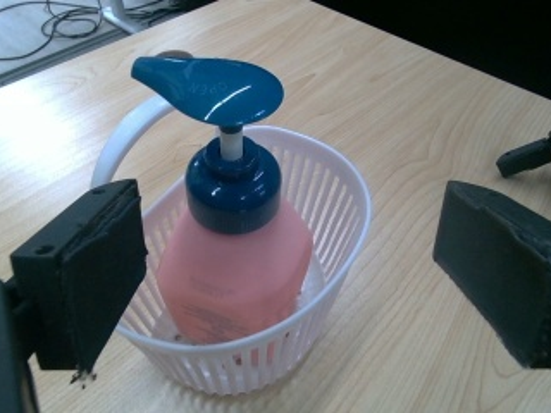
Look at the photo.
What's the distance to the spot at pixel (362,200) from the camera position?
0.192 metres.
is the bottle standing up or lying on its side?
standing up, leaning slightly
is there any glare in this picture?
yes, a bright patch at the left
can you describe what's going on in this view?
a pink bottle with a dark blue pump top is sitting in a white slatted basket on a light wood-look table. dark gripper fingers show at the left and right edges, and there are some cables on the floor in the top left corner.
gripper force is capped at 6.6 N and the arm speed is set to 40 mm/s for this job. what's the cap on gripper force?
the gripper force is capped at 6.6 N.
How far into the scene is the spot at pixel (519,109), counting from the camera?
0.411 metres.
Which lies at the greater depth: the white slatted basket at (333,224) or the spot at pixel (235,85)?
The white slatted basket at (333,224).
